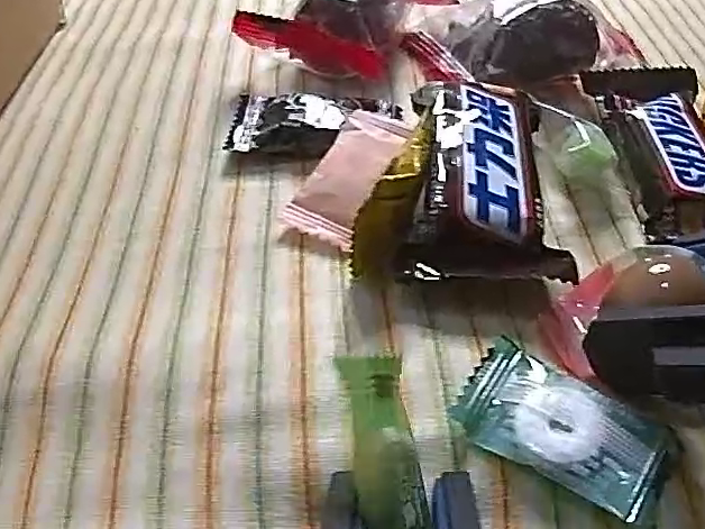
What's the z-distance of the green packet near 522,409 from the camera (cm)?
approximately 13.7 centimeters
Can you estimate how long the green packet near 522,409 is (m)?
approximately 0.045 meters
